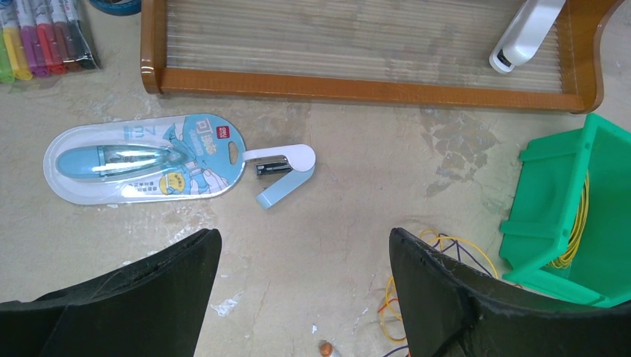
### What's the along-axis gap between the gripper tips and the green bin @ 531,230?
97 millimetres

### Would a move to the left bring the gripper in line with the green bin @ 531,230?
No

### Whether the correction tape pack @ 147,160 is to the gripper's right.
No

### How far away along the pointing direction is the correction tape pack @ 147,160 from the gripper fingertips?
123 millimetres

